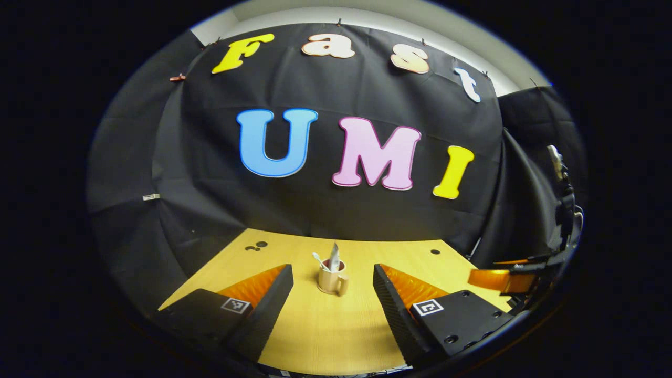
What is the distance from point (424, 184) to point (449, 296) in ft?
2.44

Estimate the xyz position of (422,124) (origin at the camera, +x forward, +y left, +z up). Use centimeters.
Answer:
(62.1, -39.4, 35.4)

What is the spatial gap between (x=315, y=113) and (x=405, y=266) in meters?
0.79

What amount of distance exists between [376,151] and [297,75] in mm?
518

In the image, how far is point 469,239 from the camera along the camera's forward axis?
80.5 centimetres

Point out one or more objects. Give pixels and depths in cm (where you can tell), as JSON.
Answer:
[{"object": "toothbrush", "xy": [319, 260]}, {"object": "black cloth wall", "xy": [336, 210], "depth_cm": 73.4}]

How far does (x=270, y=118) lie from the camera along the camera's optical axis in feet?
1.90

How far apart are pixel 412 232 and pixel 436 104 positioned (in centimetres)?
74.2

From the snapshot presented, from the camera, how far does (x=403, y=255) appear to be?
669 mm

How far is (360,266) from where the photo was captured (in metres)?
0.58

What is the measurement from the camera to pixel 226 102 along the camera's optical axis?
542 millimetres

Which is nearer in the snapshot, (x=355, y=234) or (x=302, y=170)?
(x=302, y=170)

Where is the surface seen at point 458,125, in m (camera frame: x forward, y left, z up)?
(0.615, -0.626, 0.390)

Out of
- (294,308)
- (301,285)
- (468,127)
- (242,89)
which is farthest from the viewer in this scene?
(468,127)

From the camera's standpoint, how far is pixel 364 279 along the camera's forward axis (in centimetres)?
50.8

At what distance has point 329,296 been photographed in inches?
16.12

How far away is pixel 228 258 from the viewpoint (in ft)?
1.63

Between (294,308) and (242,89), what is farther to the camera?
(242,89)
